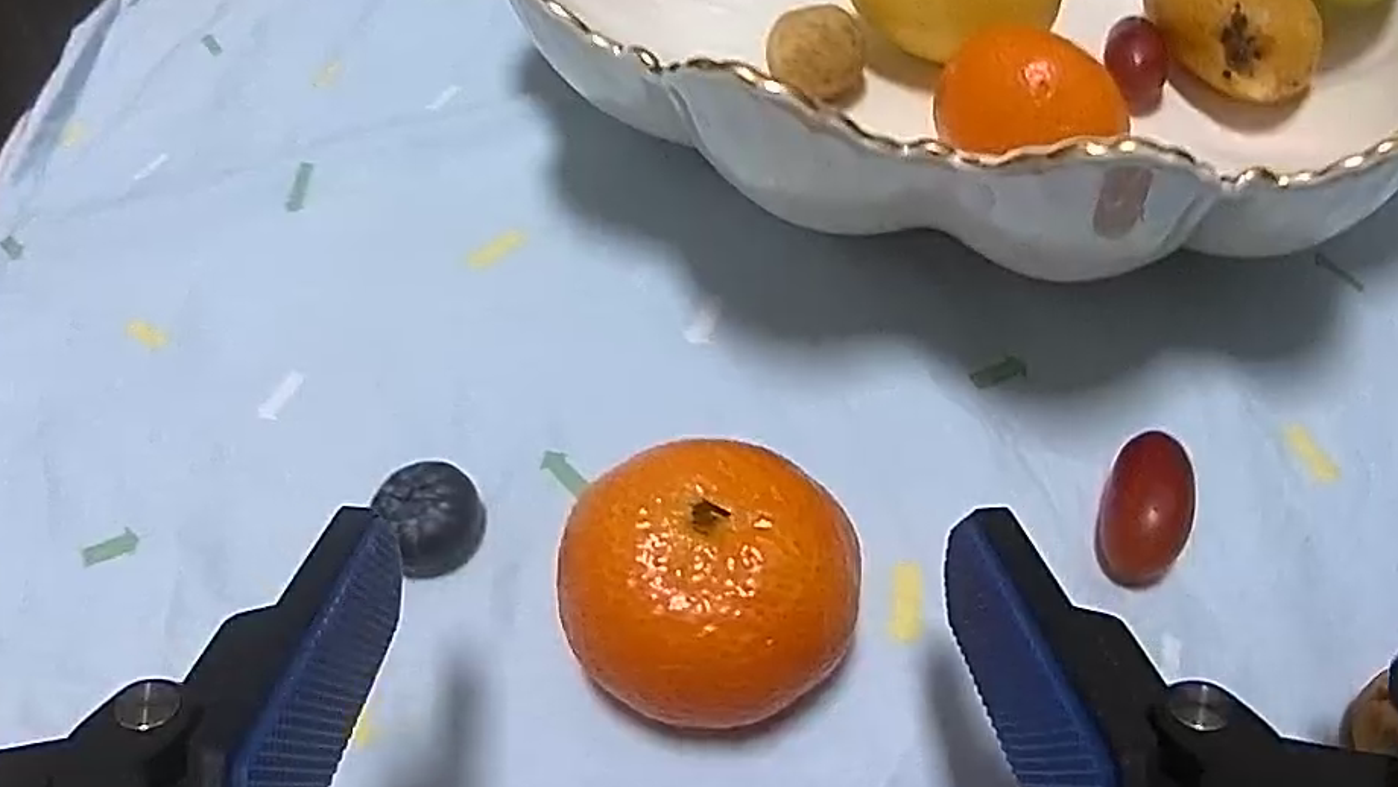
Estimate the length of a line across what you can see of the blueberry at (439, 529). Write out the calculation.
Physical size ≈ 2.0 cm
Endpoints: (409, 465), (458, 567)
Apparent size = √((458 - 409)² + (567 - 465)²) = 113 px
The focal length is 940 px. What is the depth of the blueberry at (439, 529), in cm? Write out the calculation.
Distance from the camera = focal length × physical size / apparent size = 940 × 2.0 / 113 = 16.6 cm
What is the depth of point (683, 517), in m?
0.127
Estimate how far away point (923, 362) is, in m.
0.186
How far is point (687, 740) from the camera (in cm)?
13.6
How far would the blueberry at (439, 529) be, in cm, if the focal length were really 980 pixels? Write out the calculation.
Distance from the camera = focal length × physical size / apparent size = 980 × 2.0 / 113 = 17.3 cm
